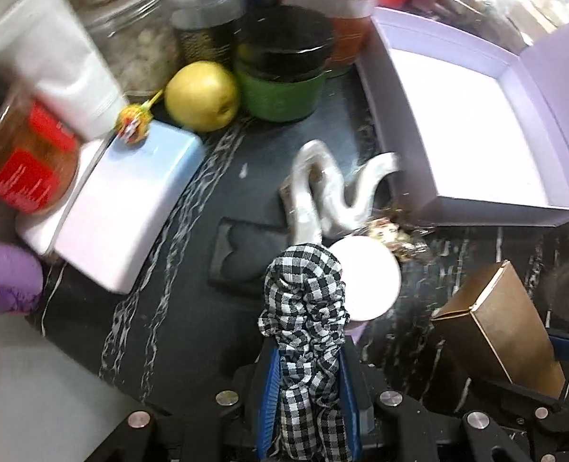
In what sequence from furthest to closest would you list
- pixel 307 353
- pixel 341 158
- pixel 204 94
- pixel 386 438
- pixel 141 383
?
pixel 341 158 → pixel 204 94 → pixel 141 383 → pixel 307 353 → pixel 386 438

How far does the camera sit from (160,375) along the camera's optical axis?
6.46 inches

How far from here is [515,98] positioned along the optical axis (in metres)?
0.250

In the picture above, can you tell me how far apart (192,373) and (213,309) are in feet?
0.148

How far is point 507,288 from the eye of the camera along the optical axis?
0.113m

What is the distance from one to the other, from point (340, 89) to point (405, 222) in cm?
13.5

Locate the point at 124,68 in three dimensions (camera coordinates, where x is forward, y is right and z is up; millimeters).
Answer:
(202, -143, 148)

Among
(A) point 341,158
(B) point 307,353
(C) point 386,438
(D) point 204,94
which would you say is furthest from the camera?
(A) point 341,158

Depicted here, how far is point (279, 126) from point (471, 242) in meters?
0.181

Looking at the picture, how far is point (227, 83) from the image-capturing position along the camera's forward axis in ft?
0.625

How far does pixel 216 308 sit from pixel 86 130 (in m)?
0.170

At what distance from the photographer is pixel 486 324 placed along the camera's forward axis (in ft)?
0.349

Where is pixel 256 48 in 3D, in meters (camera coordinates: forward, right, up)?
(0.160, -0.020, 0.117)

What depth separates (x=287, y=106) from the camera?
20.2cm

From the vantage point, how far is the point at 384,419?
0.066m

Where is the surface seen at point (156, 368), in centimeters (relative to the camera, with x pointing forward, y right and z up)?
(16.5, -8.8, -8.8)

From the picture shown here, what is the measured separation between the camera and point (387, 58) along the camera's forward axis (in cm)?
17.6

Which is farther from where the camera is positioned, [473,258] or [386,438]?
[473,258]

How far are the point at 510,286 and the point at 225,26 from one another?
244 millimetres

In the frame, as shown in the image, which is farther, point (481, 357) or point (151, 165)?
point (151, 165)

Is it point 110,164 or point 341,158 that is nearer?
point 110,164

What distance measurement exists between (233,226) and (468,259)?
18.0cm

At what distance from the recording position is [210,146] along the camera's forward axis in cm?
21.3
